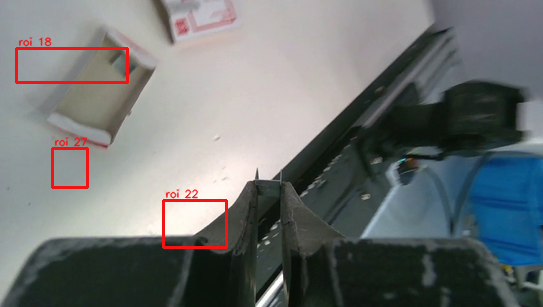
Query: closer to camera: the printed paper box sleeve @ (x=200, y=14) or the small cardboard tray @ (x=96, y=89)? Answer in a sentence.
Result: Between the small cardboard tray @ (x=96, y=89) and the printed paper box sleeve @ (x=200, y=14), the nearer to the camera turns out to be the small cardboard tray.
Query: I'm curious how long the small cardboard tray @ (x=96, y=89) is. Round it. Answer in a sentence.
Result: The actual length of the small cardboard tray @ (x=96, y=89) is close to 3 inches.
